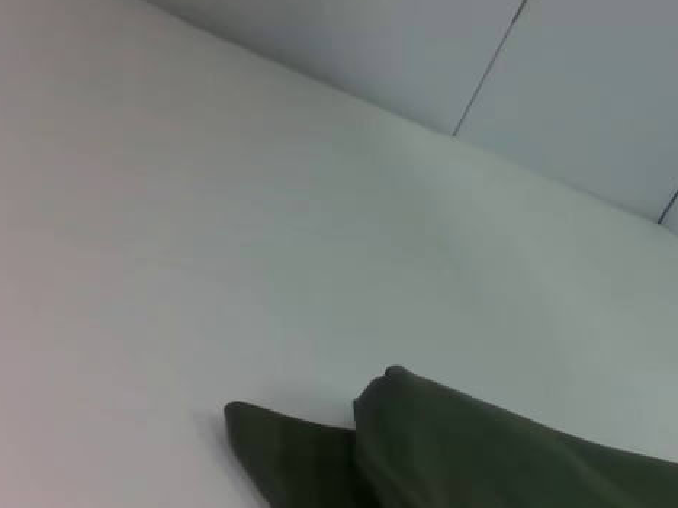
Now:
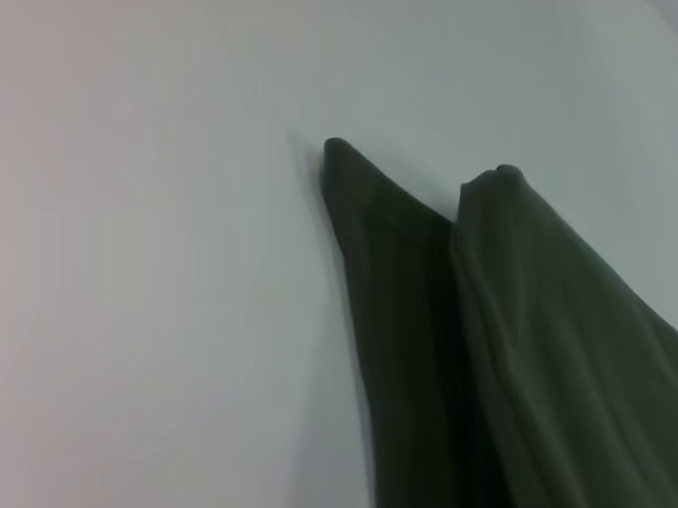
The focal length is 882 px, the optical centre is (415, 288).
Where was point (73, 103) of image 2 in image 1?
out of view
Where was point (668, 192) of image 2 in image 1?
[574, 320]
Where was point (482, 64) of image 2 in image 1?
[356, 274]
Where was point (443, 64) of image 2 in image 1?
[317, 288]
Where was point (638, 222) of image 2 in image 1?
[551, 359]
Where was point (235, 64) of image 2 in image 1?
[108, 367]
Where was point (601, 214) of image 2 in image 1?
[512, 365]
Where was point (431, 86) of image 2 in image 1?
[310, 312]
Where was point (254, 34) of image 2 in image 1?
[121, 332]
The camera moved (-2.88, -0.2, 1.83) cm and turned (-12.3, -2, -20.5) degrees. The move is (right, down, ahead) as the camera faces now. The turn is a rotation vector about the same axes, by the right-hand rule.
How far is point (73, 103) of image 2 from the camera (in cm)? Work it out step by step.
In image 1: out of view, so can't triangulate
Estimated depth ≈ 22.2 cm
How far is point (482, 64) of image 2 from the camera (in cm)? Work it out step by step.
In image 1: (356, 274)
Lens distortion: small
Corrected for the turn = (356, 274) rotated by (12.3, 2, 20.5) degrees = (428, 70)
Parallax in x = 428 - 482 = -54 px
Pixels from centre = 428 - 415 = 13 px
Depth = (focal length * move right - pixels from centre * move ahead) / parallax = (882 * (-2.88) - 13 * 1.83) / (-54) = (-2540.16 - 23.79) / (-54) = -2563.95 / (-54) = 47.5 cm
